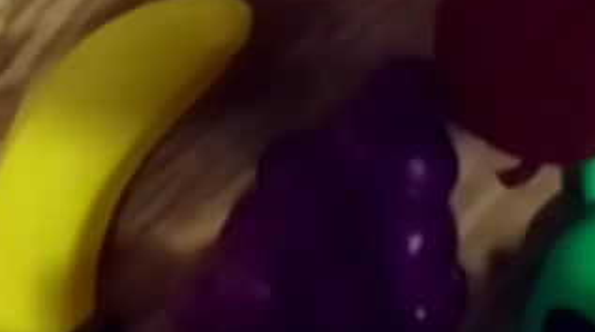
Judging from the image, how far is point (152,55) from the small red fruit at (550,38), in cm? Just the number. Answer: 8.4
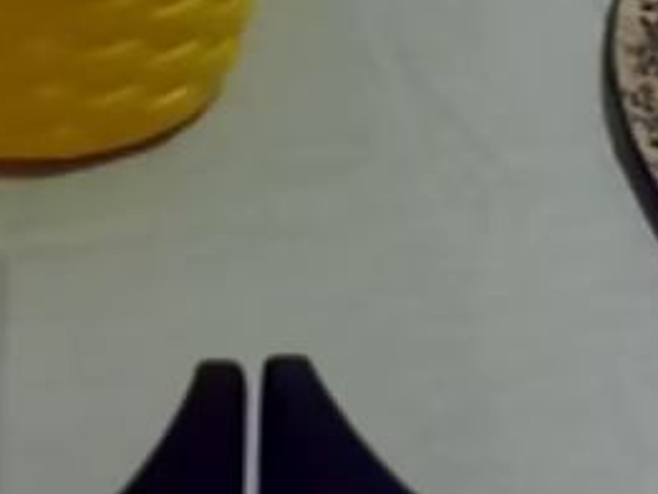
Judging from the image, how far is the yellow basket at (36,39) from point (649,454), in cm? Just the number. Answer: 24.3
